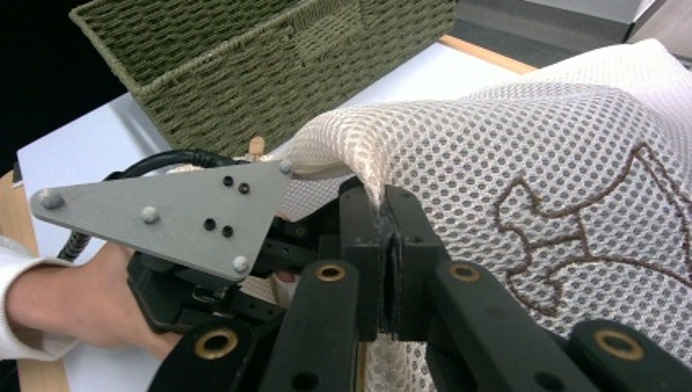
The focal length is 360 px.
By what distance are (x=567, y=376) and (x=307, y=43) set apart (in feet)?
1.105

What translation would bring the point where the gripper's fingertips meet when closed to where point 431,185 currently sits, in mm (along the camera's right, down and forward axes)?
(27, -11, 35)

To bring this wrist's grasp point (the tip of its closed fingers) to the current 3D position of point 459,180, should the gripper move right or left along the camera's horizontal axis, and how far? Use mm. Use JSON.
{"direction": "right", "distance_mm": 40}

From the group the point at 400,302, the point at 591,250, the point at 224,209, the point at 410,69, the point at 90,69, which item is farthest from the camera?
the point at 90,69

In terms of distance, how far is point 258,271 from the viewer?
0.211m

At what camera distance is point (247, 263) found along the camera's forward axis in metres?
0.136

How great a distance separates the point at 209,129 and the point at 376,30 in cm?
20.0

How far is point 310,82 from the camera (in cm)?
35.8

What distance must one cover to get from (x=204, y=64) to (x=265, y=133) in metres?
0.091

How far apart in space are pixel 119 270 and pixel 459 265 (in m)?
0.188

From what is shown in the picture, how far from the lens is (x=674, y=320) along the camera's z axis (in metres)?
0.155

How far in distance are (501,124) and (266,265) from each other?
0.144 metres

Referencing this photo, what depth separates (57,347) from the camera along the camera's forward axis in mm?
245

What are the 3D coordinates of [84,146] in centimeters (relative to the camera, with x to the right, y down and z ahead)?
(-33.0, -6.2, 44.5)

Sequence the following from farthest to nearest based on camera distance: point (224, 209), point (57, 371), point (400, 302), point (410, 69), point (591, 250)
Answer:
point (410, 69) > point (57, 371) > point (591, 250) > point (224, 209) > point (400, 302)

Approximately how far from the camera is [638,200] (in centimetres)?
16.3

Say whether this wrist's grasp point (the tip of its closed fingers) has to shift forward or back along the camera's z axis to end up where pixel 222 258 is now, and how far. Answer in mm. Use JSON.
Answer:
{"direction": "forward", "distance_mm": 21}

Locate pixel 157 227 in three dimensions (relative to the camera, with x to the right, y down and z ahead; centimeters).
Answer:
(-6.6, 1.1, 12.4)

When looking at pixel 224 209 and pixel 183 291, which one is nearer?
pixel 224 209

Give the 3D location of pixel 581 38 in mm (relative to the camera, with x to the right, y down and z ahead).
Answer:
(825, -548, 1227)

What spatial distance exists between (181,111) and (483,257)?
26.5cm

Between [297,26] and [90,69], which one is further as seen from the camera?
[90,69]

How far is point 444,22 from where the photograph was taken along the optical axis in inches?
16.80

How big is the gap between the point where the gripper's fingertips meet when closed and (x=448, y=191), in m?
0.051

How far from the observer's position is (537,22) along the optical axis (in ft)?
4.318

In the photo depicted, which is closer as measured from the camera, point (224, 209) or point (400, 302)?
point (400, 302)

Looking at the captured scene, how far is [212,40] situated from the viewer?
1.672 feet
